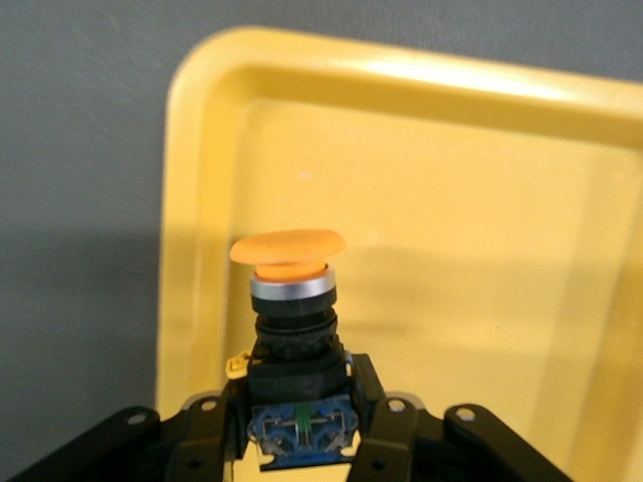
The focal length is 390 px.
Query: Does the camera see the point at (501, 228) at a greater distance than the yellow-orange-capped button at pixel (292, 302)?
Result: yes
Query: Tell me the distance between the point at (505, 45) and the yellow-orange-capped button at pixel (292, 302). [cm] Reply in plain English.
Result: distance from the point at (505, 45) to the yellow-orange-capped button at pixel (292, 302) is roughly 17.0 centimetres
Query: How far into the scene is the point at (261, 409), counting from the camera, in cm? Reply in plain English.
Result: In this image, the depth of the point at (261, 409) is roughly 12.8 centimetres.
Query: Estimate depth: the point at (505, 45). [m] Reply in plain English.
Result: The camera is separated from the point at (505, 45) by 0.193 metres.
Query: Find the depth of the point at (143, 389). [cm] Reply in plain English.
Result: The z-distance from the camera to the point at (143, 389) is 22.3 centimetres.
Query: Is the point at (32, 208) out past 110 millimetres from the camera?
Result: yes
